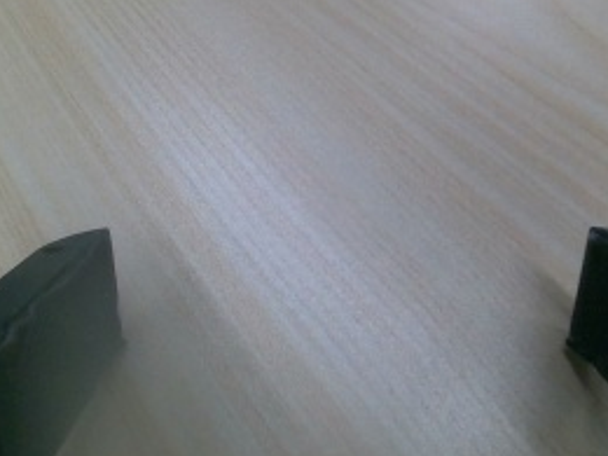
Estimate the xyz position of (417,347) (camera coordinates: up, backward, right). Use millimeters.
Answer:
(-23, -99, 22)

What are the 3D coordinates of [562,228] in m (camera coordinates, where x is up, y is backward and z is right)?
(0.000, -0.111, 0.056)

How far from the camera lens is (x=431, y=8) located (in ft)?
0.465

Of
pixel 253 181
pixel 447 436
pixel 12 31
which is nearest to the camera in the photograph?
pixel 447 436

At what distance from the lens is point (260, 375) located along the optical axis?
0.097m

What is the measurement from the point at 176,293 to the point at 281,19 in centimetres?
8.2

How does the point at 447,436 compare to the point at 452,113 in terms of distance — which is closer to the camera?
the point at 447,436

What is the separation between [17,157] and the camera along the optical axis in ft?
0.391

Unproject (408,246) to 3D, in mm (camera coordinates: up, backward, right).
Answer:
(-4, -109, 22)

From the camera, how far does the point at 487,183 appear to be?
116 millimetres

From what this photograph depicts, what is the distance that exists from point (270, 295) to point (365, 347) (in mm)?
22

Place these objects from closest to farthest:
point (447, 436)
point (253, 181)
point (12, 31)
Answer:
point (447, 436) → point (253, 181) → point (12, 31)

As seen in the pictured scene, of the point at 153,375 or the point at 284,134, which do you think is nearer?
the point at 153,375

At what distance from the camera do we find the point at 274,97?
0.418 feet

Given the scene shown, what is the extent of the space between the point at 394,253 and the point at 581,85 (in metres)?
0.069

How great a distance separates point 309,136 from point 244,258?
35mm

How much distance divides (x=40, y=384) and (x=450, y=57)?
0.119m

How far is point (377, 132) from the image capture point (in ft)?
0.402

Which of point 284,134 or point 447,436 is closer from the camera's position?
point 447,436

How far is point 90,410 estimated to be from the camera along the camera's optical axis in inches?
3.69

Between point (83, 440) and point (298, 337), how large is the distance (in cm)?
4.3

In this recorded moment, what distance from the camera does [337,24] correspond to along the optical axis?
139mm

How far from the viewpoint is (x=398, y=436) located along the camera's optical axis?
9.2 centimetres
